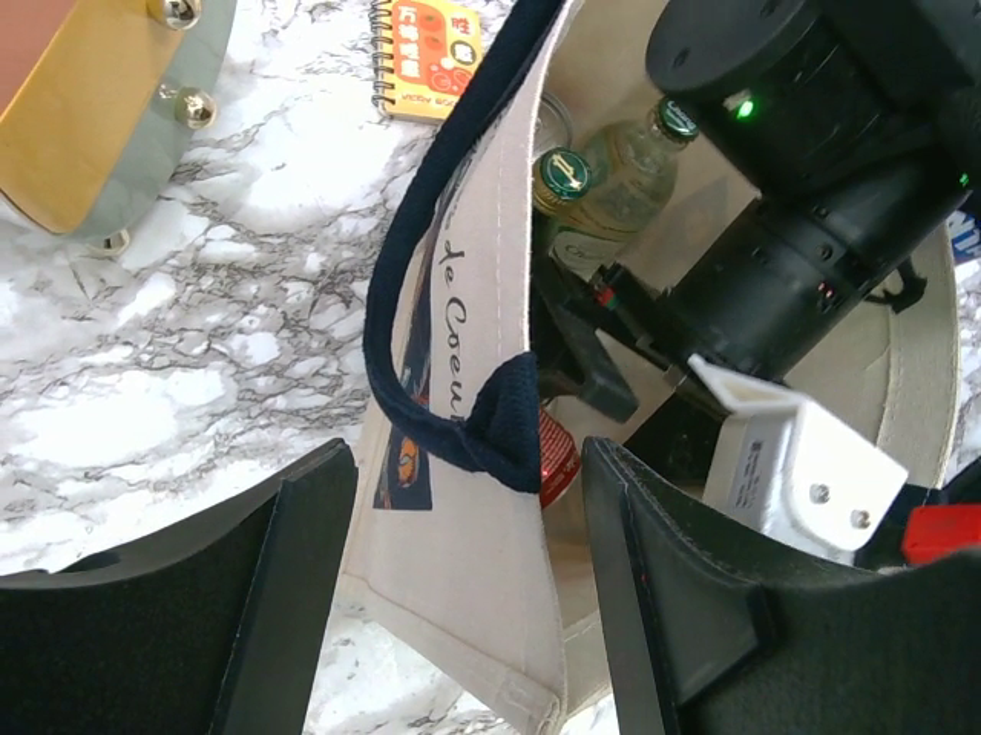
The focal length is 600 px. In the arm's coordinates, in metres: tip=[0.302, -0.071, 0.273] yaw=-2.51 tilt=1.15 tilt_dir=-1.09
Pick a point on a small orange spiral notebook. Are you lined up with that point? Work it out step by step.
Small orange spiral notebook: pixel (426, 54)
Where the gripper would land, going straight down: (427, 467)
Offset right in the image ≈ 0.032 m
Offset up in the image ≈ 0.331 m
Image right, in the arm's axes = (cos(yaw), sin(yaw)) = (cos(-2.51), sin(-2.51)) = (-0.807, -0.590)
Image up, in the arm's axes = (-sin(yaw), cos(yaw)) = (0.590, -0.807)
Move = offset right × image right + offset up × image up = 0.032 × (-0.807, -0.590) + 0.331 × (0.590, -0.807) = (0.169, -0.286) m
New position = tip + move = (0.302, -0.071) + (0.169, -0.286) = (0.471, -0.357) m
Distance to move = √(0.169² + (-0.286)²) = 0.332 m
Lined up (within 0.02 m)? 0.332 ≥ 0.02, so no
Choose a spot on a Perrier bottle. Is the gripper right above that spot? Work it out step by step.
Perrier bottle: pixel (632, 156)
Where the gripper would land, going straight down: (427, 467)
Offset right in the image ≈ 0.122 m
Offset up in the image ≈ 0.175 m
Image right, in the arm's axes = (cos(yaw), sin(yaw)) = (cos(-2.51), sin(-2.51)) = (-0.807, -0.590)
Image up, in the arm's axes = (-sin(yaw), cos(yaw)) = (0.590, -0.807)
Move = offset right × image right + offset up × image up = 0.122 × (-0.807, -0.590) + 0.175 × (0.590, -0.807) = (0.005, -0.213) m
New position = tip + move = (0.302, -0.071) + (0.005, -0.213) = (0.307, -0.284) m
Distance to move = √(0.005² + (-0.213)²) = 0.213 m
Lined up (within 0.02 m)? 0.213 ≥ 0.02, so no
